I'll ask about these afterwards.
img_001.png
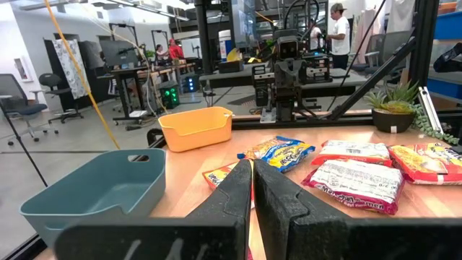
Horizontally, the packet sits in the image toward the right.
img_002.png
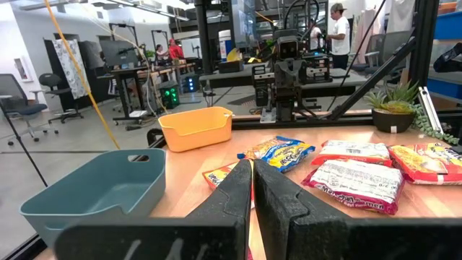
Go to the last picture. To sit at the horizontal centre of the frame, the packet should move left.
